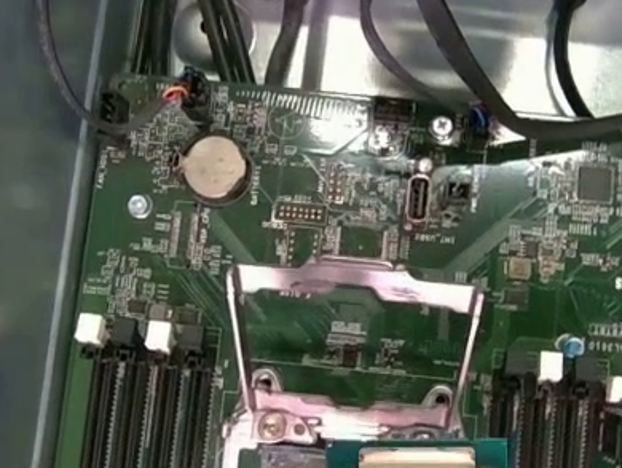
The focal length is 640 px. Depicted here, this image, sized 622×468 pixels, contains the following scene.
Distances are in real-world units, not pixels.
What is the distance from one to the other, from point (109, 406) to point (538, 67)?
183 mm

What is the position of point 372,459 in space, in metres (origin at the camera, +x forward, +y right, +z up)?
(0.151, 0.015, -0.055)

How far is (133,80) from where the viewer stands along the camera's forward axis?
0.22 meters

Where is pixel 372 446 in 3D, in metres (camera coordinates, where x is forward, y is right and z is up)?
(0.153, 0.015, -0.052)

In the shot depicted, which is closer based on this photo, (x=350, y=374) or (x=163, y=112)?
(x=350, y=374)

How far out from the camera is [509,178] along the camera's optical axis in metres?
0.20

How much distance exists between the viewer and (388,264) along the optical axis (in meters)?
0.20

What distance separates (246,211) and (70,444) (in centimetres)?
9.1

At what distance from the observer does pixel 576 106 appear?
20.8cm

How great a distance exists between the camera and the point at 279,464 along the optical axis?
19.1 cm

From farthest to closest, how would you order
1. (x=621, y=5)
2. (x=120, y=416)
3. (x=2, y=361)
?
(x=621, y=5)
(x=120, y=416)
(x=2, y=361)

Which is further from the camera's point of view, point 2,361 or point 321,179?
point 321,179

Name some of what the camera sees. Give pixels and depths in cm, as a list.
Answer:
- cpu cover (356,341): 19.9 cm

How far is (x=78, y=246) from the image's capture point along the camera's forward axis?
0.693 feet

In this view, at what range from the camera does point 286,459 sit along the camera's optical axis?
0.625ft

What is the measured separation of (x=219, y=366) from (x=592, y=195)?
132 mm

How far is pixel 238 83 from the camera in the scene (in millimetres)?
217

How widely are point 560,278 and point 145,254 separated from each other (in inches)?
5.26
